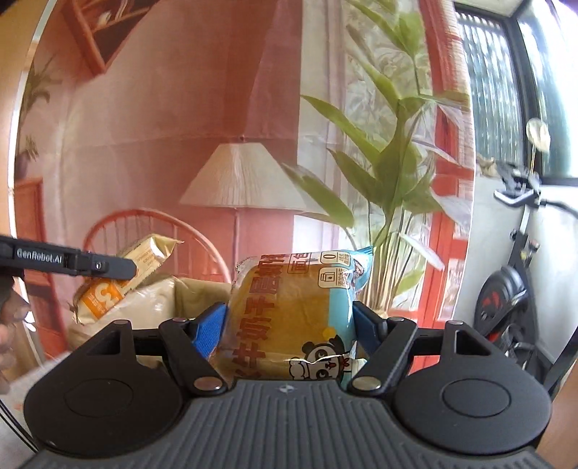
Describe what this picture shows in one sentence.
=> A black gripper is at an orange packet with cartoon characters on it, in a room with a lamp, a leafy plant and a window.
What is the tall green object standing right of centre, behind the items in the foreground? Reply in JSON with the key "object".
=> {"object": "plant"}
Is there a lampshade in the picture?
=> Yes, there is a lampshade in the picture.
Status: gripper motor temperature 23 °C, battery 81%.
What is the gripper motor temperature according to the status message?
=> 23 °C
the depth at the spot at pixel <409, 65>? Tell me briefly.
=> Estimated at 421 mm.
How far off is the exercise bike at <513, 289> from whoever took this picture? Tell me briefly.
=> About 818 mm from the camera.
